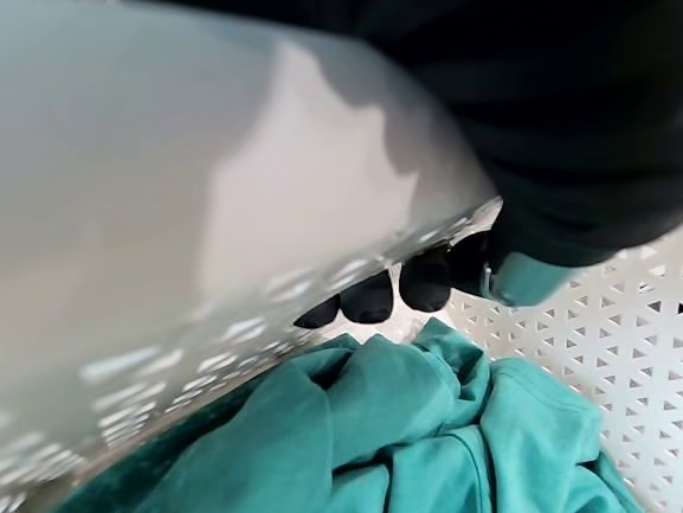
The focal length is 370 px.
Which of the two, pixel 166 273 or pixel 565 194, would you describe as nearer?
pixel 166 273

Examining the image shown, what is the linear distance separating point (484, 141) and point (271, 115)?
0.133 feet

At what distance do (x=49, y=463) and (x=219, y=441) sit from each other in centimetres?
3.8

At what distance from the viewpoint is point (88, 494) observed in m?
0.10

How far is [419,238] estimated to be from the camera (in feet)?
0.28

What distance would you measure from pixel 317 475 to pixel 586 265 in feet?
0.28

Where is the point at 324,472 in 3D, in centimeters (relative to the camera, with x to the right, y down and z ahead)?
(-0.4, 5.8, 9.8)

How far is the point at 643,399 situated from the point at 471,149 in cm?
18.9

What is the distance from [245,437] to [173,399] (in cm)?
2.2

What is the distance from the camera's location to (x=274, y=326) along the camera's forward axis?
8.8 cm

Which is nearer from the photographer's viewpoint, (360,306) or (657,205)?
(657,205)

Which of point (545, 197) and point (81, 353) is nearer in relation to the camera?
point (81, 353)

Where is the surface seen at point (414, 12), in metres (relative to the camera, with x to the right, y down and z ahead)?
(0.010, -0.032, 0.050)

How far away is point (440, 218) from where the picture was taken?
0.07 m

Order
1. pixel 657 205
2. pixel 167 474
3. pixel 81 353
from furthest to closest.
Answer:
pixel 167 474 → pixel 657 205 → pixel 81 353

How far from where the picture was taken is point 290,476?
0.10 metres

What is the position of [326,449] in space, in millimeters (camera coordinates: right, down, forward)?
(-4, 53, 100)

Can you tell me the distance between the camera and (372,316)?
12.0cm

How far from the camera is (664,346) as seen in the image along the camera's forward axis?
0.547 ft

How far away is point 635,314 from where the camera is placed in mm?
174

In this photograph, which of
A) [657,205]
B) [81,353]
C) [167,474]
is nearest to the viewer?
[81,353]

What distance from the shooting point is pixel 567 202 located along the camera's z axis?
7.1cm

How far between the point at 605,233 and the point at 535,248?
1.6cm
